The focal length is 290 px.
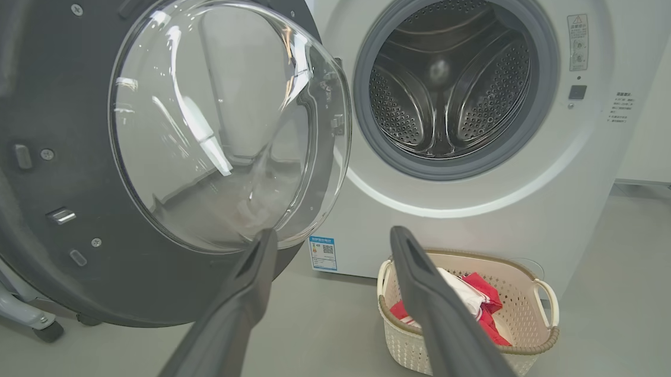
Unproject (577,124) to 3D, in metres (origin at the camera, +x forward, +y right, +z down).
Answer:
(0.480, 0.400, -0.106)

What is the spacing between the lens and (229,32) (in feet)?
0.864

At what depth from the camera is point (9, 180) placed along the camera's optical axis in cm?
16.8

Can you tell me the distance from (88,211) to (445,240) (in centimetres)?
61.9

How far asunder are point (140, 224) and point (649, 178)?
5.100 feet

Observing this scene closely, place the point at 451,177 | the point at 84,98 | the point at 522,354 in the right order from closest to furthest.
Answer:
1. the point at 84,98
2. the point at 522,354
3. the point at 451,177

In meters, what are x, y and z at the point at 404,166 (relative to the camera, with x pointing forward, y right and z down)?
(0.607, 0.143, -0.045)

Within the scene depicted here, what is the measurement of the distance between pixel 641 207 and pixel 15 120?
1659mm

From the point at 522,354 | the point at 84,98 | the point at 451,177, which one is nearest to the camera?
the point at 84,98

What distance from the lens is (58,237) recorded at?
192mm

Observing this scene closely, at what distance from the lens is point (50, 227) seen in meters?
0.188

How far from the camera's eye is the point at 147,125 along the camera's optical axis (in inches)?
8.96

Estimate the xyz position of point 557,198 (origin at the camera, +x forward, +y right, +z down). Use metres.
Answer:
(0.544, 0.419, 0.018)

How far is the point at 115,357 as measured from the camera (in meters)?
0.460

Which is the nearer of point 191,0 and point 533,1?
point 191,0

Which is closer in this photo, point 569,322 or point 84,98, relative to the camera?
point 84,98

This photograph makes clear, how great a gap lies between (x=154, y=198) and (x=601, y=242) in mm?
1300

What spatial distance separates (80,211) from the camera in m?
0.205

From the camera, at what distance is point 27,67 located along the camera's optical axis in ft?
0.539

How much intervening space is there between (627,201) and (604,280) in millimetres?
524

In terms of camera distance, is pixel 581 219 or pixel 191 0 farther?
pixel 581 219

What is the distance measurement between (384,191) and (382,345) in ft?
1.029

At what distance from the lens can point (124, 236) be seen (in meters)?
0.230
